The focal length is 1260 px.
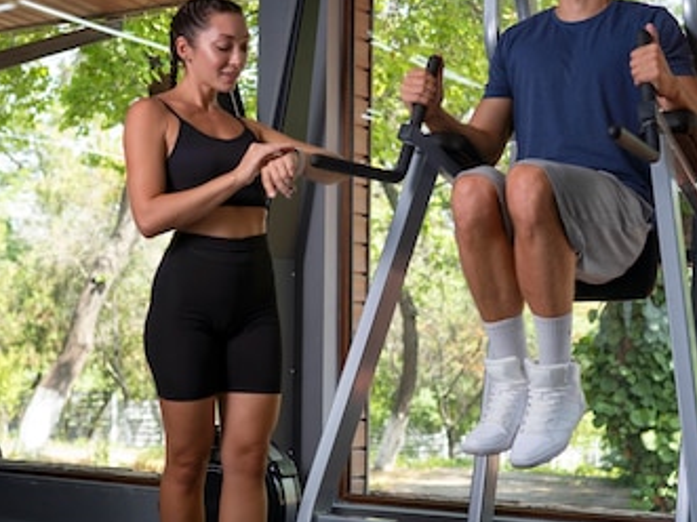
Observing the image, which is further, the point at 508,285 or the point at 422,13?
the point at 422,13

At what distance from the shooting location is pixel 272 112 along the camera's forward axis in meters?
4.35

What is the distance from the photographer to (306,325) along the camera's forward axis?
4.55 metres

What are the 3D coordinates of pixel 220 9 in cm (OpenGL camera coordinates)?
(-33, 64, -321)

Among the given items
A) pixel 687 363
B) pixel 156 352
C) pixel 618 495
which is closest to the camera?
pixel 687 363

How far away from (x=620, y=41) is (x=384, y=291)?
81 cm

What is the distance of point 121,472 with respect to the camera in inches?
199

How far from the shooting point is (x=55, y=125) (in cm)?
535

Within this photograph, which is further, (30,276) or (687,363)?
(30,276)

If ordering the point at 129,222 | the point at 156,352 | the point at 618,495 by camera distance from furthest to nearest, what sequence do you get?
the point at 129,222
the point at 618,495
the point at 156,352

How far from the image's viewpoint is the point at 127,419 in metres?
5.05

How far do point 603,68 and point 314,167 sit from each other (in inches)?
28.3

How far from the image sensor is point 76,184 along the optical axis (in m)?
5.26

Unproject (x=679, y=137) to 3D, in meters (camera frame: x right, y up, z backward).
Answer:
(0.72, 0.27, -2.75)

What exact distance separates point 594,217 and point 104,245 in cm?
278

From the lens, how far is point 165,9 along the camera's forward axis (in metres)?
5.19

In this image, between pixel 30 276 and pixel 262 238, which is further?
pixel 30 276

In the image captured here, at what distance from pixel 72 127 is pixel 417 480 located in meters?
2.13

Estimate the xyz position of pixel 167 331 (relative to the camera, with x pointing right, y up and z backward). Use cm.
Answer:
(-45, -18, -316)

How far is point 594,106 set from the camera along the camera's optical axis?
2.98 m

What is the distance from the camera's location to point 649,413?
13.2 feet

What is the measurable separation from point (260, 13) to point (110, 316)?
1.36 metres

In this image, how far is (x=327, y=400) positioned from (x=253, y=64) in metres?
1.34
